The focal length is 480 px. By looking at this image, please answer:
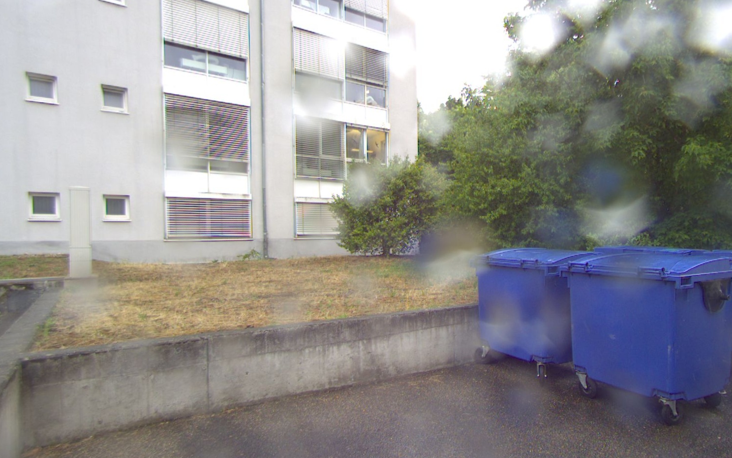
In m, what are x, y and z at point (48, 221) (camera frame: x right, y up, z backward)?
(-8.61, 0.18, -14.11)

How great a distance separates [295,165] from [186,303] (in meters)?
12.6

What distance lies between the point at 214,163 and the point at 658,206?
1335 centimetres

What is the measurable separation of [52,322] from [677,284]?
578cm

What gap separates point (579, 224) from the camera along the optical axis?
28.7ft

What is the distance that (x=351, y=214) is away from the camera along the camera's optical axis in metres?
15.9

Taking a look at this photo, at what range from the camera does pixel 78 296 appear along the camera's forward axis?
696 cm

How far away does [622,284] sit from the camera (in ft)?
12.9

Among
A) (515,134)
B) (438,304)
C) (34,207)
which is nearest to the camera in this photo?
(438,304)

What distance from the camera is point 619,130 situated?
7991 mm

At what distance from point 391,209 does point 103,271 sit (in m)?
7.74

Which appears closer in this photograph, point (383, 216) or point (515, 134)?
point (515, 134)

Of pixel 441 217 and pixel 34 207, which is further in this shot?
pixel 34 207

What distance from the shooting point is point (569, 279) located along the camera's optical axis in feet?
14.6

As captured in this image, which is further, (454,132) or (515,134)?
(454,132)

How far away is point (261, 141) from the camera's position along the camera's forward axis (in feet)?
57.3

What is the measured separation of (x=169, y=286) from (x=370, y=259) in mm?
6056

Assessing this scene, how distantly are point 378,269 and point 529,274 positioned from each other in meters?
5.58

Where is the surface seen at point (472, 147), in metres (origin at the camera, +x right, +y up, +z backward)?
(2.51, 1.86, -11.33)

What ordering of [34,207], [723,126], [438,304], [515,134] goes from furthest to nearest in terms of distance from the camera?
[34,207], [723,126], [515,134], [438,304]

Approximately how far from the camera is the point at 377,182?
15.1 m

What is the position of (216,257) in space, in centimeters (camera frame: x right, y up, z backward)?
(-424, -79, -1430)

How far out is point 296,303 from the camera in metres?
6.10
